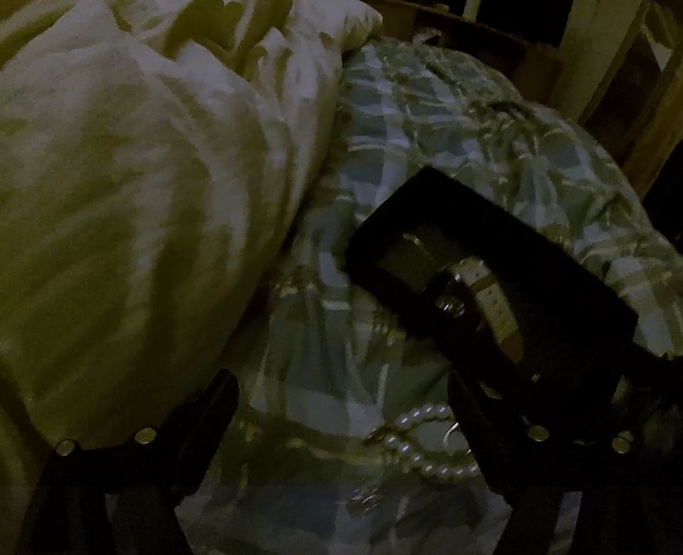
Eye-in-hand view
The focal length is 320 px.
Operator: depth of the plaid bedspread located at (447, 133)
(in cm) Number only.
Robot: 33.9
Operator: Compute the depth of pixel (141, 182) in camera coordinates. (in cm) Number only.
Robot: 9.7
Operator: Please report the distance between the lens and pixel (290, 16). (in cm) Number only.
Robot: 28.7
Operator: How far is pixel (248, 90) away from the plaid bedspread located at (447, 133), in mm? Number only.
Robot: 254
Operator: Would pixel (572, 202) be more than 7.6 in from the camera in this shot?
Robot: Yes
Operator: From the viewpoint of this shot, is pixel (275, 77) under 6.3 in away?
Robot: No
